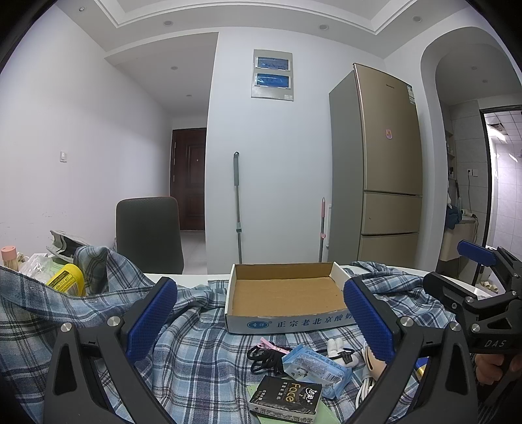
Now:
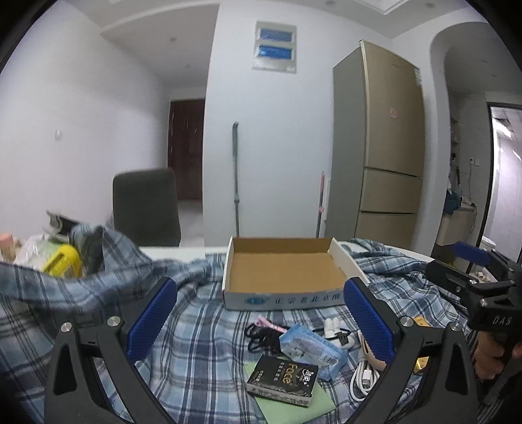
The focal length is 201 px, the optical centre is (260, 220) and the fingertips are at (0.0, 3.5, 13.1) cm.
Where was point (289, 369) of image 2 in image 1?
[292, 388]
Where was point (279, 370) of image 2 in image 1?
[282, 389]
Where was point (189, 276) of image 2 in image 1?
[191, 300]
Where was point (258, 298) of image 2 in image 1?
[261, 322]
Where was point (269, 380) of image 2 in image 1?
[272, 399]
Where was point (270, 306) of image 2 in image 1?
[273, 330]
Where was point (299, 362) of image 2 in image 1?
[303, 381]
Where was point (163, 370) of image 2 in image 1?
[165, 389]
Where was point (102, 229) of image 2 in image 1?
[107, 251]
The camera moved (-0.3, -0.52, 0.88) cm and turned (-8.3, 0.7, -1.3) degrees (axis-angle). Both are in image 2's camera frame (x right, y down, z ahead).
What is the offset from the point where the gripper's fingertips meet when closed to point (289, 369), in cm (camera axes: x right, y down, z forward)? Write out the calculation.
Same point in image 1: (292, 388)
Lens distortion: too large to triangulate
Depth ≈ 16.2 cm
Right of the camera ≈ 3.0 cm
Down from the camera ≈ 15.3 cm
Offset = (right, down, depth) - fingertips = (3.0, 15.3, 16.2) - (0.0, 3.5, 13.1) = (3.0, 11.8, 3.1) cm
Between the fingers? no
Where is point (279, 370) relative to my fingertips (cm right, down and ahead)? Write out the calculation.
Same point in image 1: (282, 389)
Lens distortion: too large to triangulate
Depth ≈ 16.0 cm
Right of the camera ≈ 1.9 cm
Down from the camera ≈ 15.2 cm
Offset = (right, down, depth) - fingertips = (1.9, 15.2, 16.0) - (0.0, 3.5, 13.1) = (1.9, 11.7, 2.9) cm
Between the fingers? no
